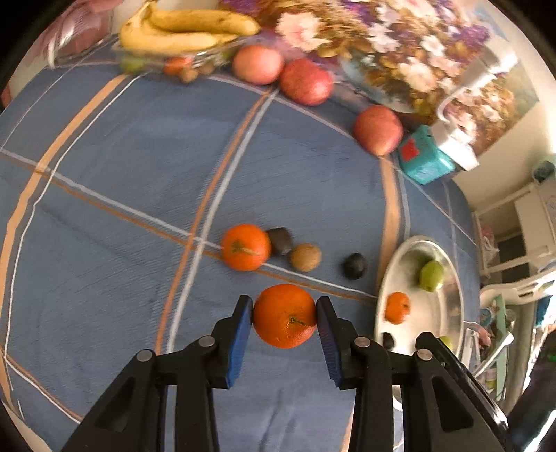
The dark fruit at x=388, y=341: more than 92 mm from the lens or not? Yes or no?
yes
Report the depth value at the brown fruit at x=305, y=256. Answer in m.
about 0.181 m
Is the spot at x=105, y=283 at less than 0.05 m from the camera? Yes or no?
no
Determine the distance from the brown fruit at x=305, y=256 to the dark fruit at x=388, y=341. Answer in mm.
about 131 mm
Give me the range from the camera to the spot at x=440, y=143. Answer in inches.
about 9.5 in
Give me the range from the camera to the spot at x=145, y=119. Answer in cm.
about 17.5 cm
